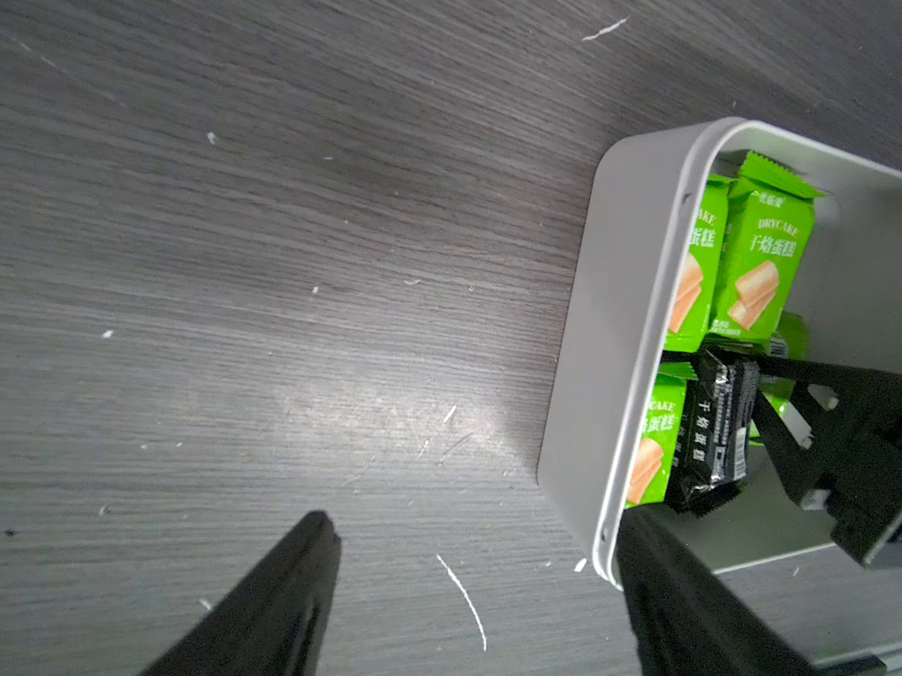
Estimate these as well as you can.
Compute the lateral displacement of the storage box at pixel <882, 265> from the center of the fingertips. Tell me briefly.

Close to 9 inches to the right.

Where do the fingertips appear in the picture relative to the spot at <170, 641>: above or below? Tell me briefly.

In the picture, the fingertips are above the spot at <170, 641>.

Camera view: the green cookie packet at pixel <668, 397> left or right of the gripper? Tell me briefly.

Right for the green cookie packet at pixel <668, 397>.

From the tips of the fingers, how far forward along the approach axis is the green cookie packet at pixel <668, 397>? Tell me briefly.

3 inches or so.

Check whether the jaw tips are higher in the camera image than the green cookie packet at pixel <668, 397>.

No.

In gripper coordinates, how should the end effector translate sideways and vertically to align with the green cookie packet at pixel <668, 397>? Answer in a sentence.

You'd move 4 inches to the right and 1 inch down.

